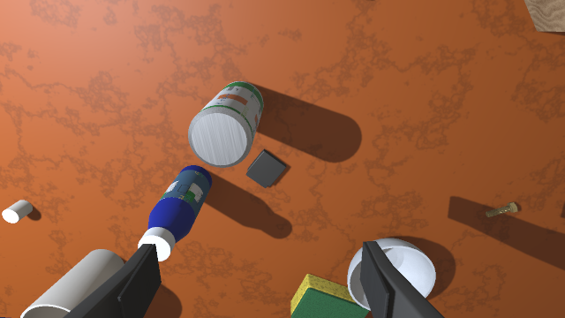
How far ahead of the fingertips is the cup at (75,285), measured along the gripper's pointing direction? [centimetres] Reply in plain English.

The remaining forward travel before the fingers are even with the cup at (75,285) is 20.1 centimetres.

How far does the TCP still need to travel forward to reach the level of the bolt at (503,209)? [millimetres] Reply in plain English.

The fingertips would draw level with the bolt at (503,209) after a forward move of 249 millimetres.

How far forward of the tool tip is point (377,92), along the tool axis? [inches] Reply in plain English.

Along the gripper's pointing direction, point (377,92) lies ahead of the fingertips by 9.9 inches.

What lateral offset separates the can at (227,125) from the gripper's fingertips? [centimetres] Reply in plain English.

For the fingers to line up with the can at (227,125), the hand should shift 3.2 centimetres left.

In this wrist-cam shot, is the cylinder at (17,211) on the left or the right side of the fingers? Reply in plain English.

Compared with the jaws, the cylinder at (17,211) is off to the left.

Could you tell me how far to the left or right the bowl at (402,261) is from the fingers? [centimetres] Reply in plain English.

The off-center distance of the bowl at (402,261) from the gripper centerline is 18.7 centimetres right.

